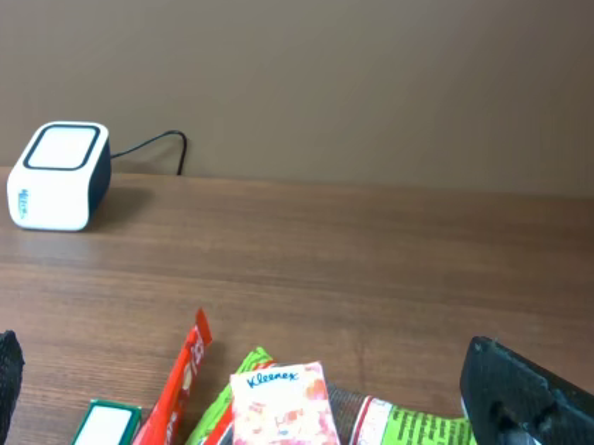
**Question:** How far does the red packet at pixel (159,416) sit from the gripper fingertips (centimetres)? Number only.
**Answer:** 18.8

